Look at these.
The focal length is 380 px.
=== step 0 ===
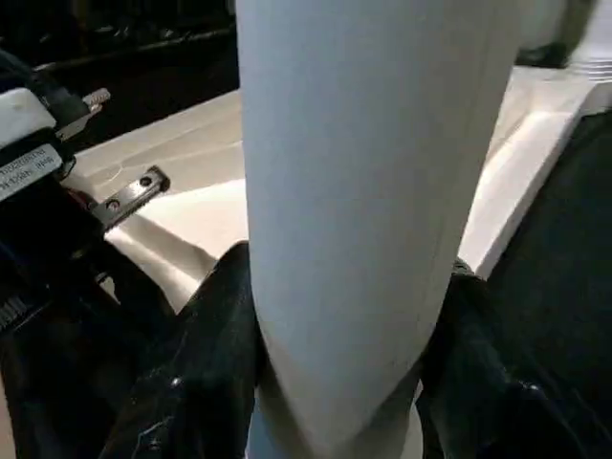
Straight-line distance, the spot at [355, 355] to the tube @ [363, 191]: three centimetres.
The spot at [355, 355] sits six centimetres from the camera.
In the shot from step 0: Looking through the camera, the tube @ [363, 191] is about five centimetres away.
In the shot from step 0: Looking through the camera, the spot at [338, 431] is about eight centimetres away.
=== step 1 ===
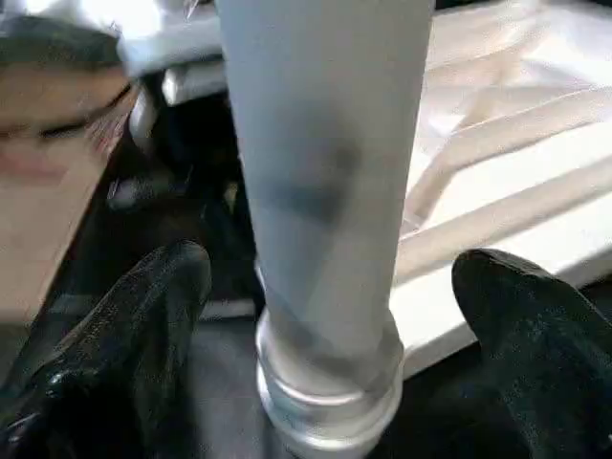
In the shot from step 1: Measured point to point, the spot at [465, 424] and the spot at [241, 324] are fifteen centimetres apart.
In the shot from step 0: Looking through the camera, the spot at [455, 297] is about seven centimetres away.
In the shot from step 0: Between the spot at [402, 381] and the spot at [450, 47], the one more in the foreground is the spot at [450, 47].
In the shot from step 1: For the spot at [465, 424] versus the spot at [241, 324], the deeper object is the spot at [241, 324].
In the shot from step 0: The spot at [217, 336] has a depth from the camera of six centimetres.
